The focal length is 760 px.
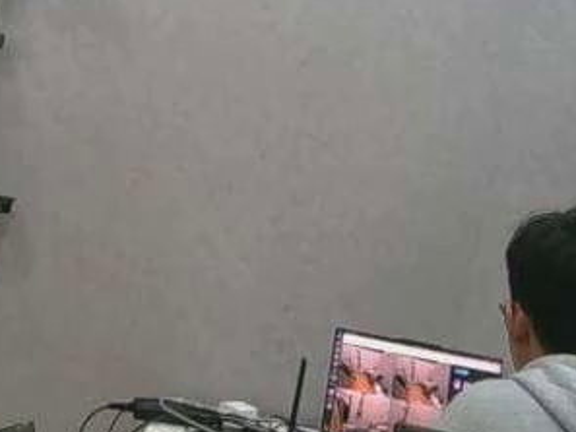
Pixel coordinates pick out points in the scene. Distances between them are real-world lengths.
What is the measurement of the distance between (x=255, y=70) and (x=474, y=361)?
2.635 ft

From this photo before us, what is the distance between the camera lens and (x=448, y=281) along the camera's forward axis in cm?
179.2

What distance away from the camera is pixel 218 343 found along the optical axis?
5.794 ft

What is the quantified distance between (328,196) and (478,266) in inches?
14.71

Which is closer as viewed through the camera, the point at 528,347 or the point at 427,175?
the point at 528,347

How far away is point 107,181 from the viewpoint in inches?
69.27

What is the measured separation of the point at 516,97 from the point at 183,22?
77.5 centimetres

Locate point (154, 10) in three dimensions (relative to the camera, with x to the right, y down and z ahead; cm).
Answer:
(-31.4, -48.0, 176.9)

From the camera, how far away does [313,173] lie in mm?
1781

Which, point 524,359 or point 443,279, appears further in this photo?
point 443,279

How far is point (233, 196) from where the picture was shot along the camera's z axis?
1772mm

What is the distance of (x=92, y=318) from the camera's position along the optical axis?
1.753 meters

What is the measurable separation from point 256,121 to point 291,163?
12.8 centimetres

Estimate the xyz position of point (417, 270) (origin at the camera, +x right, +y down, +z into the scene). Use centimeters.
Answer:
(29.2, 12.6, 178.9)

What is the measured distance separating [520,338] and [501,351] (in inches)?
33.51

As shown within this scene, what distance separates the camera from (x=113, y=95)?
5.782 ft

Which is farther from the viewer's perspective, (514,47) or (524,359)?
(514,47)

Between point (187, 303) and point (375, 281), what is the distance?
43.8cm

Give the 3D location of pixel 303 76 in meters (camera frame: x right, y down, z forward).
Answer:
(0.031, -0.319, 1.783)

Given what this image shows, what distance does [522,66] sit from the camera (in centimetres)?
180.5

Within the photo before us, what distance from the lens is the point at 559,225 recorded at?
94.8 centimetres
